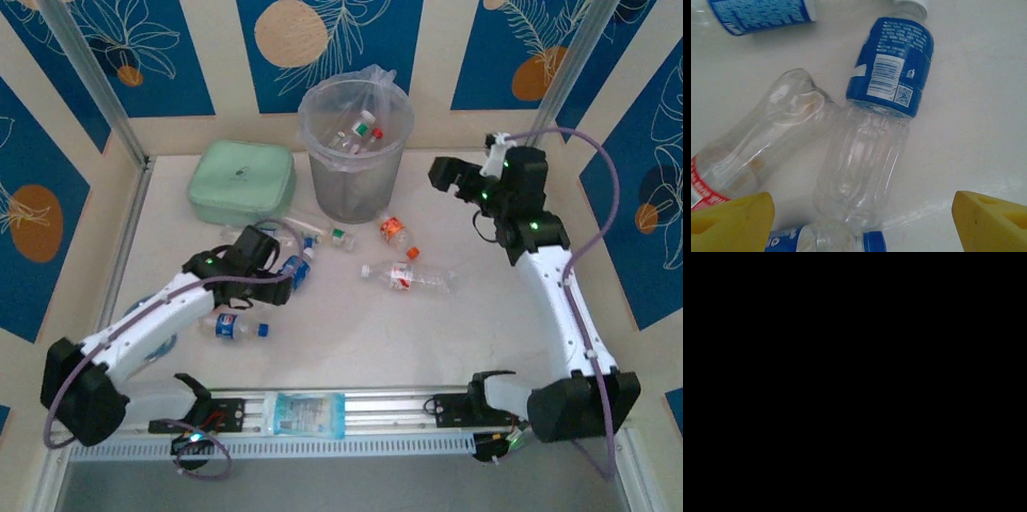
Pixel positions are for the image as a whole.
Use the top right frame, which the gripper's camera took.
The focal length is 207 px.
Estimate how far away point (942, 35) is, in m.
0.213
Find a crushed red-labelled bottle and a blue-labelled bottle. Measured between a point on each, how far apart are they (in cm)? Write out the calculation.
Crushed red-labelled bottle: pixel (770, 136), depth ~ 16.5 cm
Blue-labelled bottle: pixel (875, 132), depth ~ 16.1 cm
Difference in the image plane ~ 8.3 cm
Depth difference = 16.5 - 16.1 = 0.4 cm
Straight-line distance = sqrt(difference in the image plane**2 + depth difference**2) = sqrt(8.3**2 + 0.4**2) = 8.3 cm
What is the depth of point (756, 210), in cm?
8.1
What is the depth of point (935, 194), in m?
0.211
